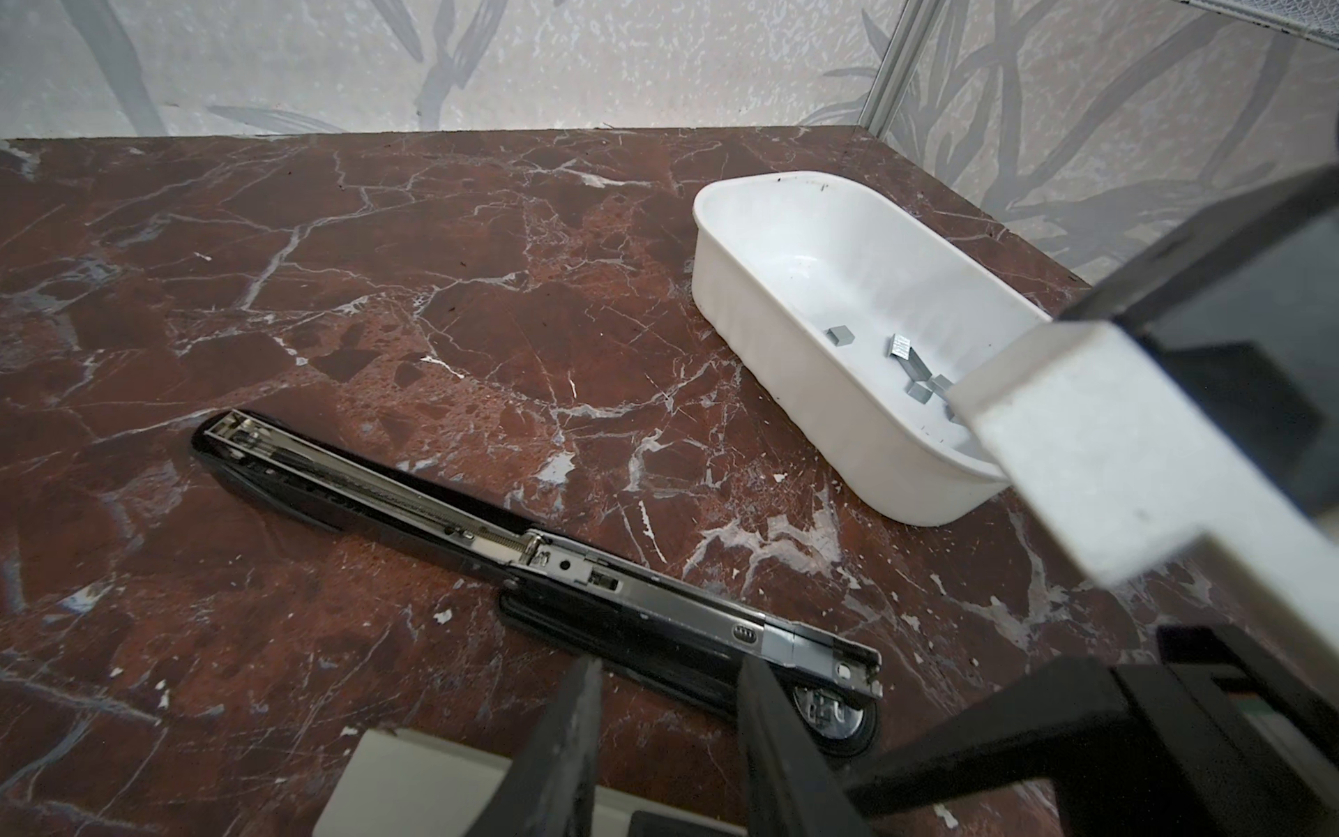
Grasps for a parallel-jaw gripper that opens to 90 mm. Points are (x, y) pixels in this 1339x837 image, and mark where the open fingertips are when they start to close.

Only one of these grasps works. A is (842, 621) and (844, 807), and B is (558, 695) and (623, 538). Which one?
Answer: B

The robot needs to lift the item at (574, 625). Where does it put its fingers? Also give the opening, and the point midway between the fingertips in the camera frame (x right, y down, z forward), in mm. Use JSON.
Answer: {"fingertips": [[475, 658], [550, 511]], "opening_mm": 61, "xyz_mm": [-62, 62, 193]}

